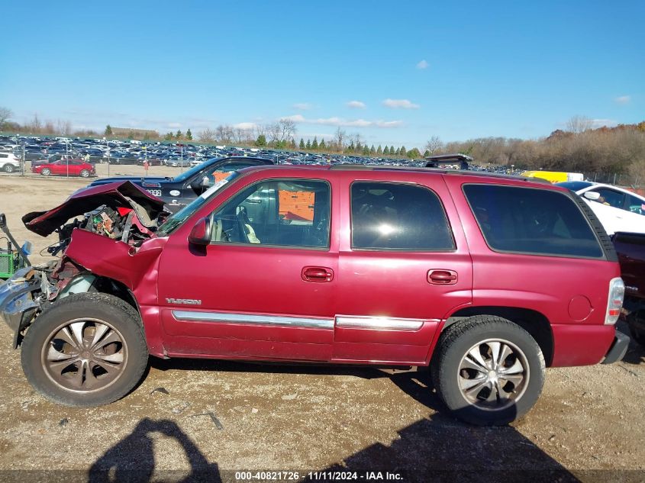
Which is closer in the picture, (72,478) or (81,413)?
(72,478)

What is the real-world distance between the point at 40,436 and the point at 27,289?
4.57 feet

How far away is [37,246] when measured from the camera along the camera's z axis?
8.38 m

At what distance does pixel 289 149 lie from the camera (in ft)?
241

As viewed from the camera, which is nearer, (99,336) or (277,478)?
(277,478)

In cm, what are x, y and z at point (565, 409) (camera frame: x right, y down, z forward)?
(204, 141, 392)

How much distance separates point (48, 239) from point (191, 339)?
728 centimetres

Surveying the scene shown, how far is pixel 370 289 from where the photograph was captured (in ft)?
11.1

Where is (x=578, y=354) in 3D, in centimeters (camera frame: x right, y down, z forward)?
(195, 86, 355)

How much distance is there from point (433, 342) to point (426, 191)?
115 centimetres

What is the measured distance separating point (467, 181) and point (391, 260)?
0.92 meters

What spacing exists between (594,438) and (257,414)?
8.29ft

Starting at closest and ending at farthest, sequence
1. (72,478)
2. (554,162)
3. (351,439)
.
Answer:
(72,478) < (351,439) < (554,162)

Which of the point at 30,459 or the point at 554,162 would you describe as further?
the point at 554,162

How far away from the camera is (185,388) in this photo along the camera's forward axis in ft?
12.7

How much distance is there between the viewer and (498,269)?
3.42 metres

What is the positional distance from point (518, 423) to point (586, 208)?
178cm

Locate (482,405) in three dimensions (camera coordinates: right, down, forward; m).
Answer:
(1.22, 1.26, 3.57)

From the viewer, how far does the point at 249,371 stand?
4.22m

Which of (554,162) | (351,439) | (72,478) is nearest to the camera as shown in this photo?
(72,478)

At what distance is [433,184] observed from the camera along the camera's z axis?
11.9 ft

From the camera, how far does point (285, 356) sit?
3.55 metres

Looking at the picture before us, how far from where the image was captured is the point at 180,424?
3.35m
